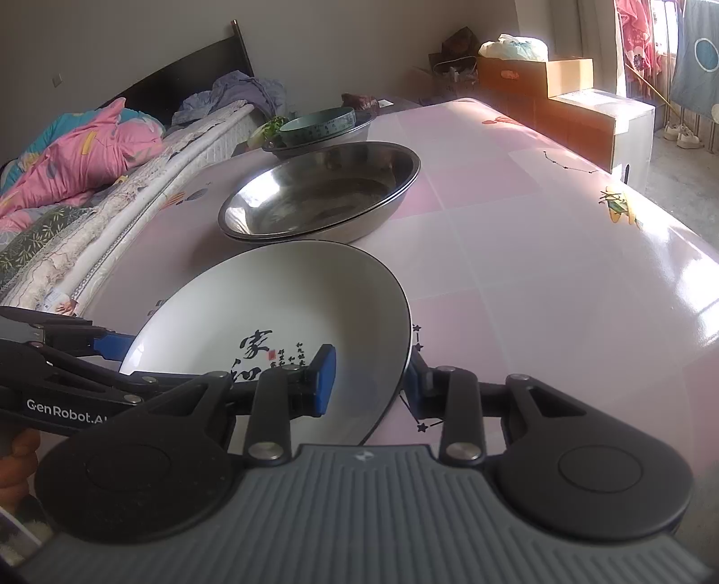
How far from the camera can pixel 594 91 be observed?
86.7 cm

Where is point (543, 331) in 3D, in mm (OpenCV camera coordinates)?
(100, 31, 166)

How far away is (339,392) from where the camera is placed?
5.82 inches

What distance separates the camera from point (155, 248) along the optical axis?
0.383 m

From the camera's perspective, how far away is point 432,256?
0.239 meters

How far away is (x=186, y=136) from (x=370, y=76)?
1.300 metres

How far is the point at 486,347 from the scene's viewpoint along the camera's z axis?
0.170 m

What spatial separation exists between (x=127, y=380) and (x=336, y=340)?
0.344 feet

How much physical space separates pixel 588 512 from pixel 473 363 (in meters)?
0.132

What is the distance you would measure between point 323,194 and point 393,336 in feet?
0.807

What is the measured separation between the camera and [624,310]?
0.517 feet

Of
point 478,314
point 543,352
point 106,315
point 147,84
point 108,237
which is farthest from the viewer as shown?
point 147,84

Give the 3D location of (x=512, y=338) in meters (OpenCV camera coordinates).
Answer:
(0.082, 0.034, 0.170)

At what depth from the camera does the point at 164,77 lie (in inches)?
59.90

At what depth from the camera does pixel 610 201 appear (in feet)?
0.782

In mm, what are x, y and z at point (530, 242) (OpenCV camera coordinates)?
(122, -24, 224)

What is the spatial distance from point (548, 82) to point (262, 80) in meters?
1.369

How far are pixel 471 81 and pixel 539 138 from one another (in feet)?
4.331

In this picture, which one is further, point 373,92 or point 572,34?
point 373,92

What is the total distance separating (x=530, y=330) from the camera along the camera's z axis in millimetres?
170

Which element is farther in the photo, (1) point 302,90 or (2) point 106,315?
(1) point 302,90

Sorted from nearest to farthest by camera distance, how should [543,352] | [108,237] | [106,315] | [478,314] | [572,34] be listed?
[543,352]
[478,314]
[106,315]
[108,237]
[572,34]

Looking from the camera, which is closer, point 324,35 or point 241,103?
point 241,103
